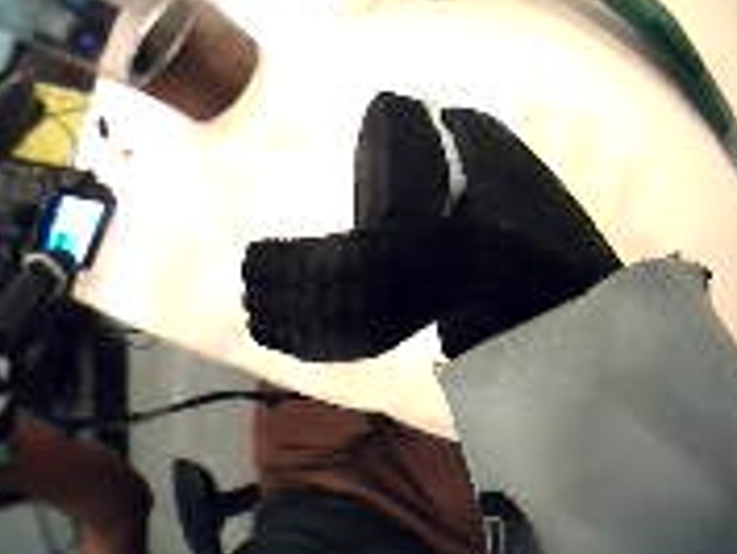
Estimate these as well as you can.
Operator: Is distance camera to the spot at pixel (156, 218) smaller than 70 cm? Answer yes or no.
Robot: Yes.
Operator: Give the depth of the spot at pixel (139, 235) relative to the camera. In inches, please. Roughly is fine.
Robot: 14 in.
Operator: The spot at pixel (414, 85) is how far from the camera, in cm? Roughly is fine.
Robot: 24 cm.
